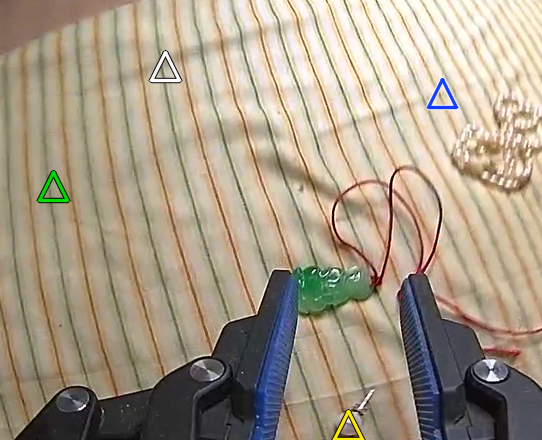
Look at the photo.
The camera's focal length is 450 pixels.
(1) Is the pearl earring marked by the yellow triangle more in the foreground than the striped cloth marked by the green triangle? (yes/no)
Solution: yes
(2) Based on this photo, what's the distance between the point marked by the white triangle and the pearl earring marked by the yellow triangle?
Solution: about 159 mm
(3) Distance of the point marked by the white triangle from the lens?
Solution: about 183 mm
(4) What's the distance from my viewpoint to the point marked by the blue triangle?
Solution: about 194 mm
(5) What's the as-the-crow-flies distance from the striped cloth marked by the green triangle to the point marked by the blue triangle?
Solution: about 176 mm
